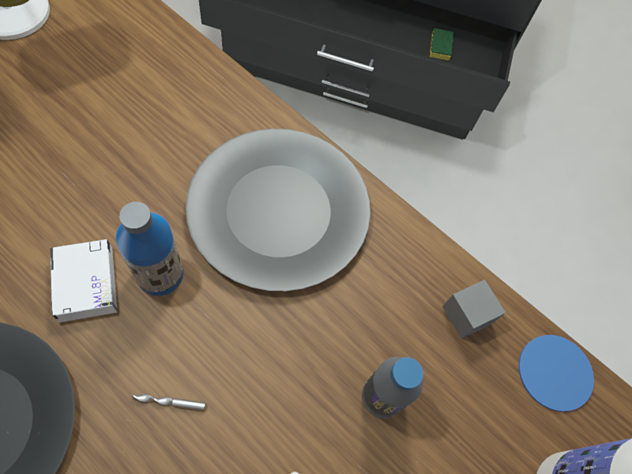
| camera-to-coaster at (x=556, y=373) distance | 70.6 centimeters |
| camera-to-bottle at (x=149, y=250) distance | 60.2 centimeters |
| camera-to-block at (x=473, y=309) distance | 68.7 centimeters |
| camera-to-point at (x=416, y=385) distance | 55.8 centimeters |
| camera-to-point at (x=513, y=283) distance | 180.2 centimeters |
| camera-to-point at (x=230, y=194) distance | 77.2 centimeters |
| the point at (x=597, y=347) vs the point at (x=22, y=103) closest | the point at (x=22, y=103) |
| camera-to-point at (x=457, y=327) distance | 71.7 centimeters |
